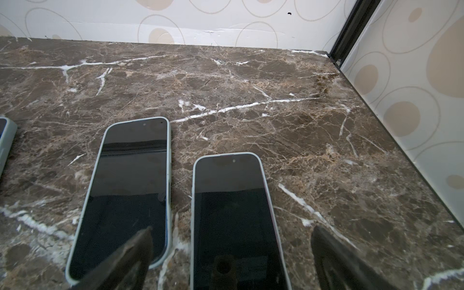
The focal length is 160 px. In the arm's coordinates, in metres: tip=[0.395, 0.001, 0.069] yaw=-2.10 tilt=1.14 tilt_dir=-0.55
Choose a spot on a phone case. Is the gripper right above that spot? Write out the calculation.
Phone case: pixel (157, 263)
Spot straight below the gripper: (227, 249)
Gap right in the picture ~ -0.054 m
Gap up in the picture ~ -0.009 m
Picture right, in the arm's axes = (cos(yaw), sin(yaw)) = (cos(-2.10), sin(-2.10)) = (-0.505, -0.863)
Picture up, in the arm's axes = (-sin(yaw), cos(yaw)) = (0.863, -0.505)
Move = gap right * picture right + gap up * picture up = -0.054 * (-0.505, -0.863) + (-0.009) * (0.863, -0.505) = (0.020, 0.051) m
New position = tip + move = (0.395, 0.001) + (0.020, 0.051) = (0.415, 0.052) m
Length of the move = sqrt(0.020**2 + 0.051**2) = 0.055 m
Lined up (within 0.02 m)? 0.055 >= 0.02, so no
